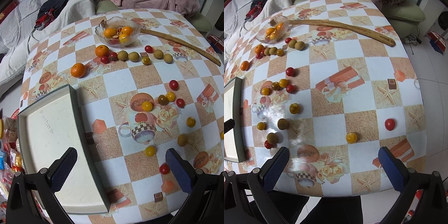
The picture puts the point at (x=74, y=154) at a depth of 10.2 cm.
Of the empty tray at (x=50, y=137) and the point at (x=122, y=206), the one in front from the camera's view is the point at (x=122, y=206).
The z-distance from the camera to the long wooden stick at (x=181, y=42) is 23.4 cm.
Of the pair the point at (x=123, y=151) and the point at (x=180, y=166), the one farther out is the point at (x=123, y=151).
In this image, the depth of the point at (x=137, y=152) is roughly 19.9 cm.
The point at (x=65, y=165) lies at roughly 8.0 cm from the camera.
